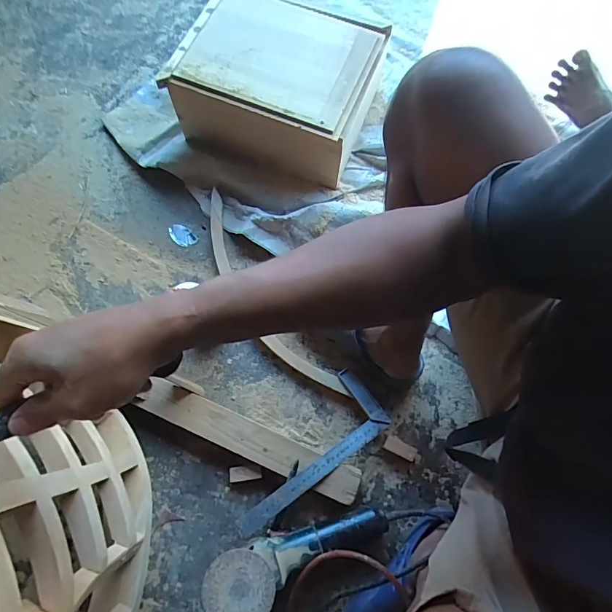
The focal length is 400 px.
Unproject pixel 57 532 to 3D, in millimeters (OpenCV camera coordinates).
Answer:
(-216, 196, 343)

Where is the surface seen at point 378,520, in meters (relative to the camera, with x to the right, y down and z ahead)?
(0.112, 0.333, 0.623)

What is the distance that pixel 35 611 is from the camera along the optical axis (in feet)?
1.037

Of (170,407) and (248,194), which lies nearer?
(170,407)

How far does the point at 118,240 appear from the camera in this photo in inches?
31.76

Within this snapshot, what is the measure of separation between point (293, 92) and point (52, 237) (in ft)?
1.796

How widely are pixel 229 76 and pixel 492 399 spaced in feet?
2.273

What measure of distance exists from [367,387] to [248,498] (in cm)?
27.8

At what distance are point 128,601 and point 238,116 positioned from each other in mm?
764

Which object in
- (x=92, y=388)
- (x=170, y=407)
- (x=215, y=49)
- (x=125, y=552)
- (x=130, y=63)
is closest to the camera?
(x=92, y=388)

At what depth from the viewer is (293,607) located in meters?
0.617

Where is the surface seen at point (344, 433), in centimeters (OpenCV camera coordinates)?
(6.7, 22.4, 70.9)

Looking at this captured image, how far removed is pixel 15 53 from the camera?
963 mm

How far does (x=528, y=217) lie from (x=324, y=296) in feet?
0.448

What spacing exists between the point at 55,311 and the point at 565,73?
3.614 feet

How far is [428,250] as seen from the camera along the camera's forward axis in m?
0.280

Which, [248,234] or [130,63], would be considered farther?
[130,63]

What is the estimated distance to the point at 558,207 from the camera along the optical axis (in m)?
0.236

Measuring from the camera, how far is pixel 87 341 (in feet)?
0.822

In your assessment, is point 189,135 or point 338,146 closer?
point 338,146

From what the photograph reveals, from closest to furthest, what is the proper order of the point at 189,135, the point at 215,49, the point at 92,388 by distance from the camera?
the point at 92,388 < the point at 215,49 < the point at 189,135

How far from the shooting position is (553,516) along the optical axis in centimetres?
30.4

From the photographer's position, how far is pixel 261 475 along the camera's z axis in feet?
2.181
